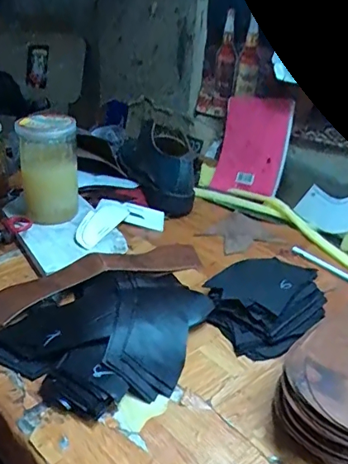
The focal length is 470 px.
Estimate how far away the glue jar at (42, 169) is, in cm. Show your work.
Edge pixels: (45, 115), (48, 225)
Actual size: about 17.8 cm
Size in pixels = sqrt((48 - 45)^2 + (225 - 115)^2) = 110 px
Depth = focal length * actual size / size in pixels = 470 * 17.8 / 110 = 76.1 cm
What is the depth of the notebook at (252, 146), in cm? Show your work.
Edge pixels: (263, 98), (243, 190)
Actual size: about 19.1 cm
Size in pixels = sqrt((263 - 243)^2 + (190 - 98)^2) = 94 px
Depth = focal length * actual size / size in pixels = 470 * 19.1 / 94 = 95.5 cm
